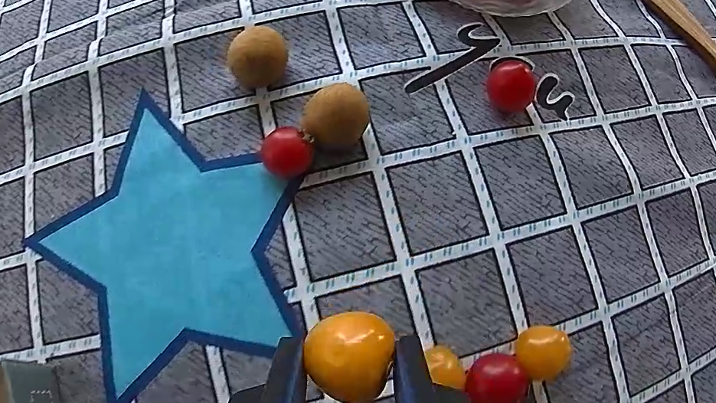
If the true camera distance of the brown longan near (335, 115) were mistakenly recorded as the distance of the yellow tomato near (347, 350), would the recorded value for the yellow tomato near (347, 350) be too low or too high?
too high
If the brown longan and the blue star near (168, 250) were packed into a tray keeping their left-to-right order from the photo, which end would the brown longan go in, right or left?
right
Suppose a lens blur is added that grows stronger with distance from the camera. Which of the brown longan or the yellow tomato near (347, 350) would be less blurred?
the yellow tomato
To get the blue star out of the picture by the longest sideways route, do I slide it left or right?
right
